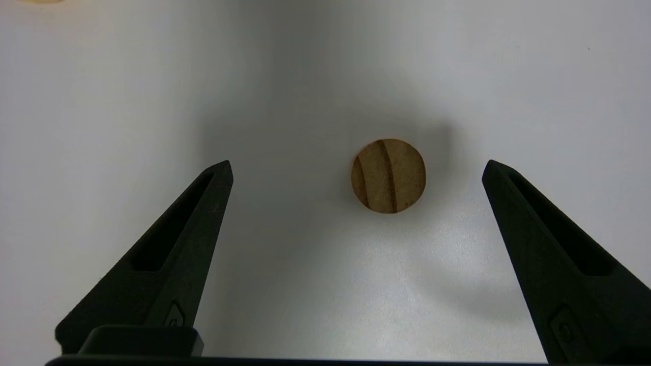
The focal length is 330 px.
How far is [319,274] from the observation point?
6.99 inches

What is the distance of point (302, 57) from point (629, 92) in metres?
0.168

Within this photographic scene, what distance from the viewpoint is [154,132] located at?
17.5cm

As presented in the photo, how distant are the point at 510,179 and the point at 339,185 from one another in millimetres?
83

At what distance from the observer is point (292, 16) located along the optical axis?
169 mm

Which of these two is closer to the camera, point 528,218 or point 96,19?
point 528,218

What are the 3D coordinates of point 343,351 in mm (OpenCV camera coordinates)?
(8, 90, 180)

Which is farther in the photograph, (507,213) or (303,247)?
(303,247)

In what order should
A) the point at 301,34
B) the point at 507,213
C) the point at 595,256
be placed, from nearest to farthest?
the point at 595,256, the point at 507,213, the point at 301,34

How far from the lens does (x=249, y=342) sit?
181 millimetres

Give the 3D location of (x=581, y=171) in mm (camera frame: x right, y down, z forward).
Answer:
(132, -9, 171)

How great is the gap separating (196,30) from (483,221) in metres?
0.180

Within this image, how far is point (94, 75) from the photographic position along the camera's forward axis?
0.173 m

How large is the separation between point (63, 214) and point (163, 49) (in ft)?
0.344

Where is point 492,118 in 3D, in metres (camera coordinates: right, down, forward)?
(0.085, -0.035, 0.170)

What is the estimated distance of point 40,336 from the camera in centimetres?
18.4

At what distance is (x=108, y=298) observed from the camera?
0.232 feet

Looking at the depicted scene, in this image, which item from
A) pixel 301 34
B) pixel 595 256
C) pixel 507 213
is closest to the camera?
pixel 595 256

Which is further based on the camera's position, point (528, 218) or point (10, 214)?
point (10, 214)

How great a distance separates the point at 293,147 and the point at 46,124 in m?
0.133

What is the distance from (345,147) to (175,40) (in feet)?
0.342

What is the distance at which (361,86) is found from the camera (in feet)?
0.559

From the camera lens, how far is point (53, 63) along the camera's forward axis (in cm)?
17.3
